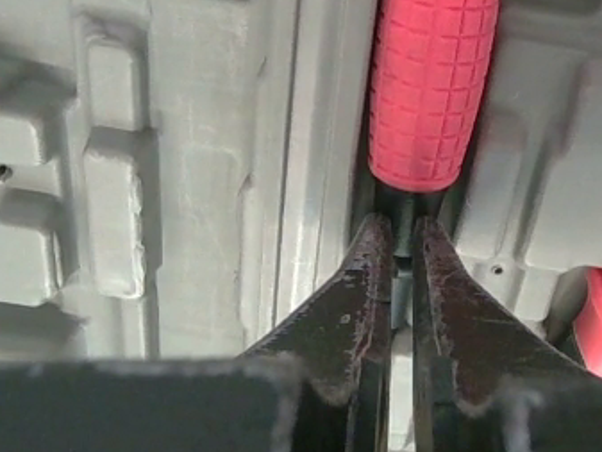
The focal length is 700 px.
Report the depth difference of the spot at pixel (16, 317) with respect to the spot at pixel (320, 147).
2.4 in
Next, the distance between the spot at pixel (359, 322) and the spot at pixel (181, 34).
3.2 in
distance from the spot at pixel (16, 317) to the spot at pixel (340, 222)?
3.9 in
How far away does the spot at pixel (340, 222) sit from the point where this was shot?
5.7 in
